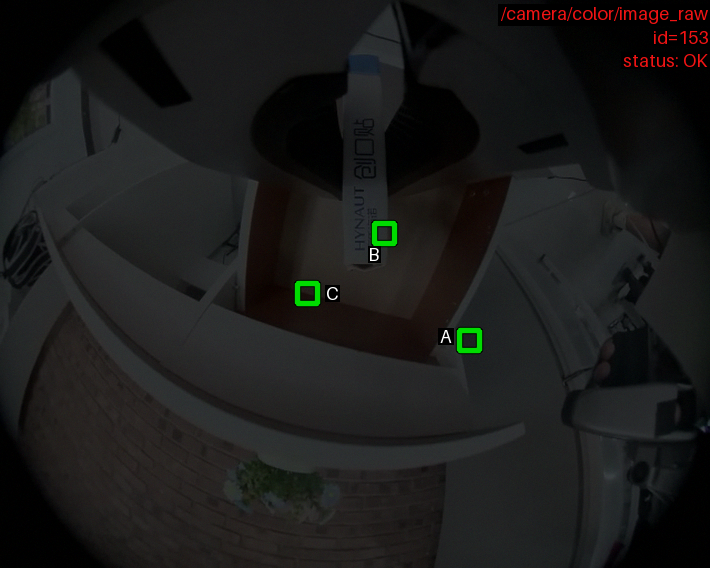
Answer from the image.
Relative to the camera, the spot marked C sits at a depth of 301 mm.
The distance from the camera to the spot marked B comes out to 96 mm.
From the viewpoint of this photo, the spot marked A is 597 mm away.
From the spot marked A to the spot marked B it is 730 mm.
